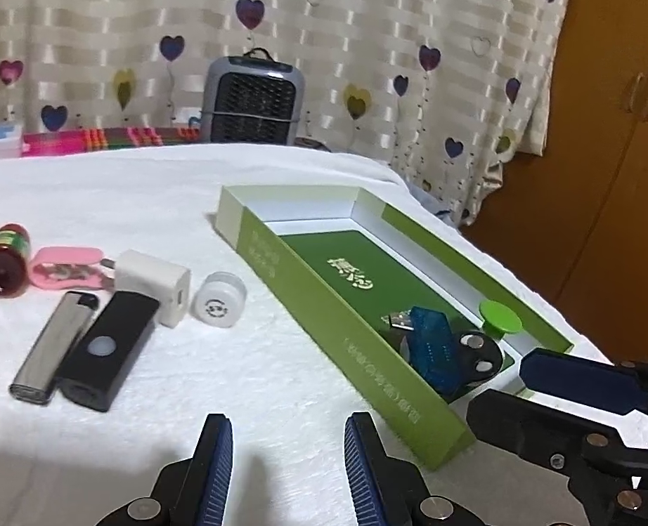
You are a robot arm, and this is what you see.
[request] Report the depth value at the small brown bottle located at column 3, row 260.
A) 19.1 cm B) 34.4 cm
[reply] A
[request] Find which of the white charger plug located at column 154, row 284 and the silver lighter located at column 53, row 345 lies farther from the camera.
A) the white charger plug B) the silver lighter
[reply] A
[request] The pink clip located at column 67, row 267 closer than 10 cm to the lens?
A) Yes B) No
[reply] B
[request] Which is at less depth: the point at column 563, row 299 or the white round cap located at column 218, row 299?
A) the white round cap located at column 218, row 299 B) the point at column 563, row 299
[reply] A
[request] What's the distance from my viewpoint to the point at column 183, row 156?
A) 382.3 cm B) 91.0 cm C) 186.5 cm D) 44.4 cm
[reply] D
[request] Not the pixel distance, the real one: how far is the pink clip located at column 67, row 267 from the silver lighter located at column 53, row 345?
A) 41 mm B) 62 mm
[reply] B
